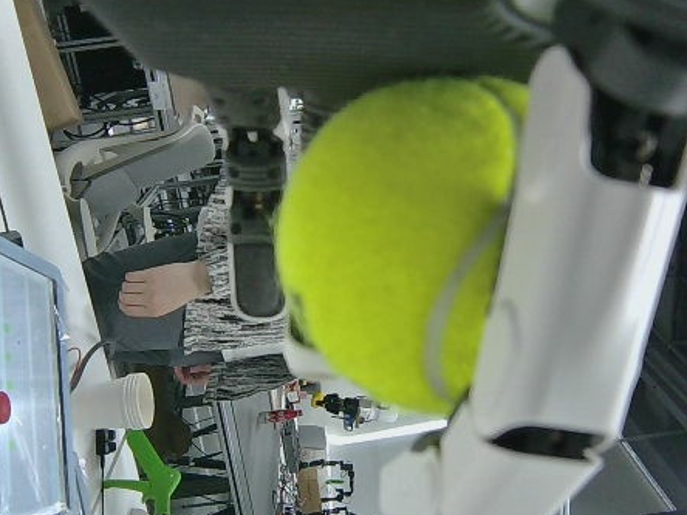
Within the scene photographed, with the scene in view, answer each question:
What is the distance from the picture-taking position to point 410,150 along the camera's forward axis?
0.098 meters

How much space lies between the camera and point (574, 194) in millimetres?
76

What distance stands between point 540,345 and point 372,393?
40mm

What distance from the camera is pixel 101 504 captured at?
43.96 inches

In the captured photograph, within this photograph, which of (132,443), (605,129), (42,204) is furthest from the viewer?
(132,443)

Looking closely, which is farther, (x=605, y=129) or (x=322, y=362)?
(x=322, y=362)

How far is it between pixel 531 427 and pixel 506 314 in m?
0.015

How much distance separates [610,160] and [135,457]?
1371 mm

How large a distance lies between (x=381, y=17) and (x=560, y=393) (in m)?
0.050

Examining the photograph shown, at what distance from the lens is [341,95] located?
4.15 inches

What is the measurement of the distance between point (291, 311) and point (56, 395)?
754 mm

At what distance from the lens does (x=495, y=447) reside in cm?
9.0

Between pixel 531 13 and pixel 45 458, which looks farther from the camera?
pixel 45 458

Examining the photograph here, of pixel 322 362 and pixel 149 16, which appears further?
pixel 322 362

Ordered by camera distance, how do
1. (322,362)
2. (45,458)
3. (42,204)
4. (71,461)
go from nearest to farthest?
(322,362)
(45,458)
(71,461)
(42,204)

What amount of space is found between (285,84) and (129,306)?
3.565ft

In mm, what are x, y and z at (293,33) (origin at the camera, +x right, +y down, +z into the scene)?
(-6, -28, 91)

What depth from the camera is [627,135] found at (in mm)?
73

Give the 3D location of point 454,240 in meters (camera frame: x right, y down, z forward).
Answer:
(0.015, -0.002, 0.098)

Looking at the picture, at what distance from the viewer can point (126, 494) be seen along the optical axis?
1.256 metres

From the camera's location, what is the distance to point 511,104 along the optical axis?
0.331 feet

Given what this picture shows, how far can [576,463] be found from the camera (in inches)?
3.47

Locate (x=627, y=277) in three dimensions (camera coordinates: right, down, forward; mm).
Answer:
(31, 2, 78)
